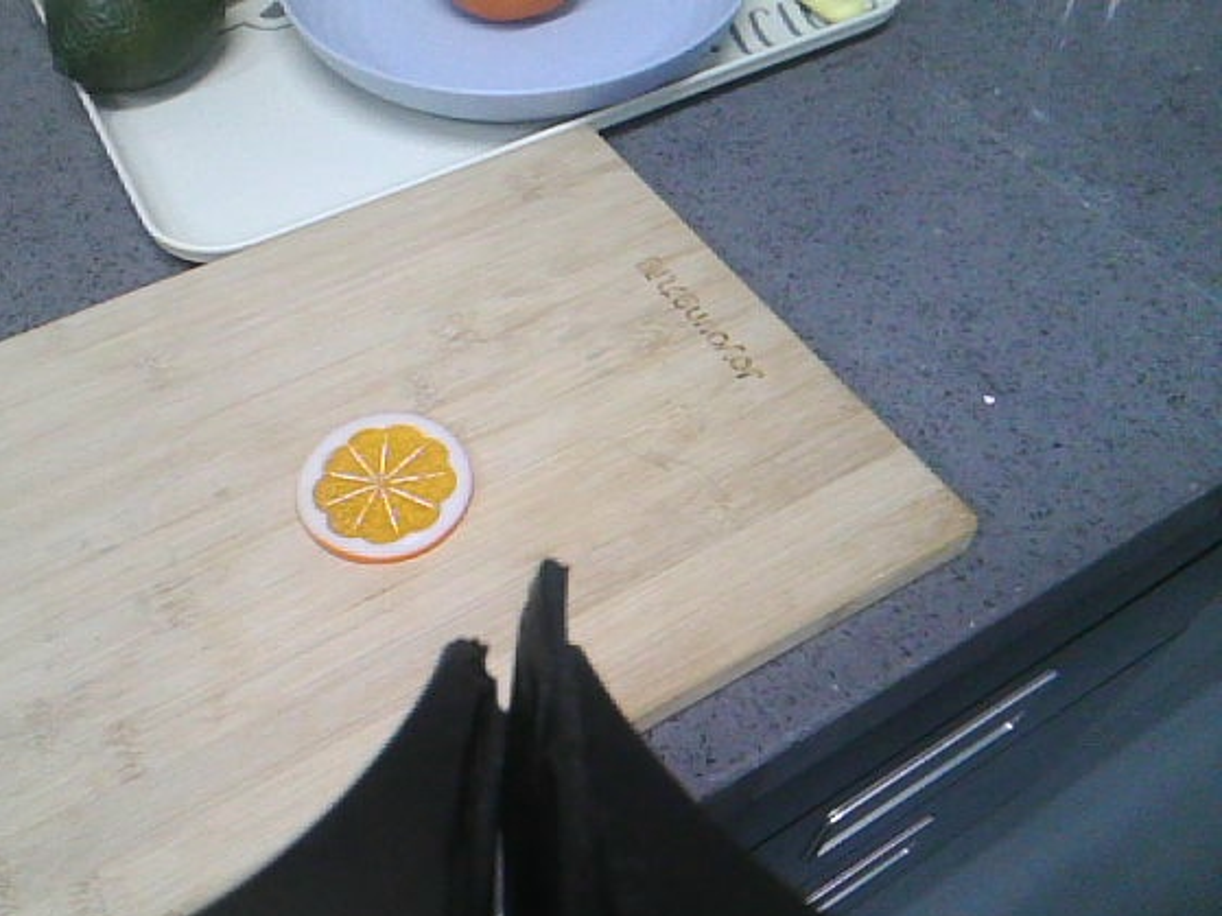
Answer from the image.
Q: Planning a pinch grasp on the orange slice located at (388, 479): how wide is it?
A: About 5.6 centimeters.
Q: Could you estimate how far the orange slice located at (388, 479) is from the camera?
A: Around 35.1 centimeters.
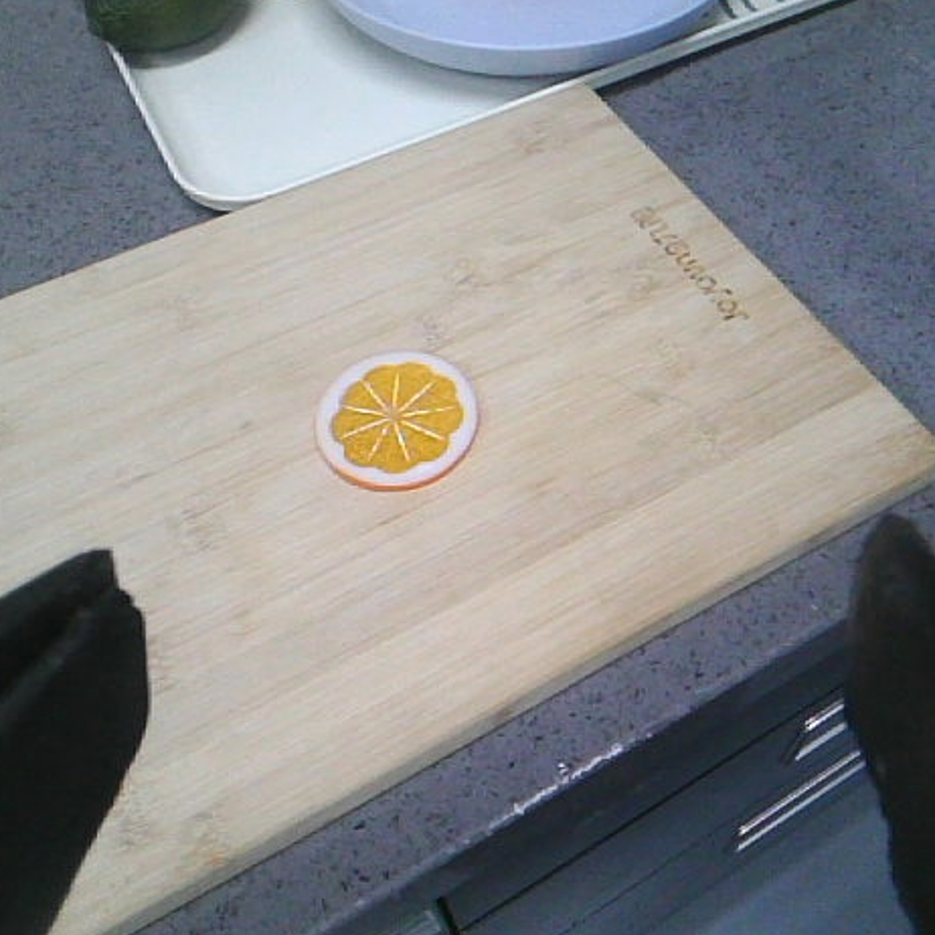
Q: Could you estimate how far the orange slice is from the camera?
A: Around 34.7 centimeters.
